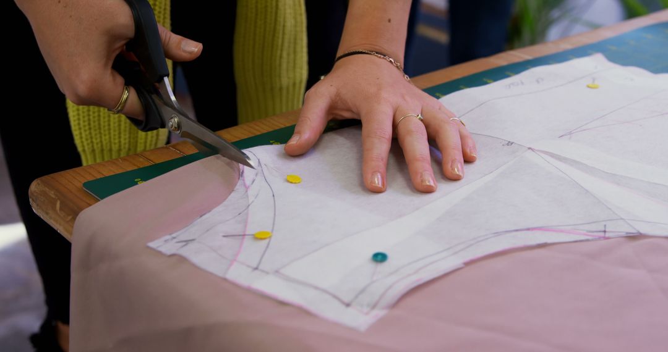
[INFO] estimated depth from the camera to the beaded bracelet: 76.2 centimetres
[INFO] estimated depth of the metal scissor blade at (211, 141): 65.7 centimetres
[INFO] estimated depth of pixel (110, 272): 57.9 centimetres
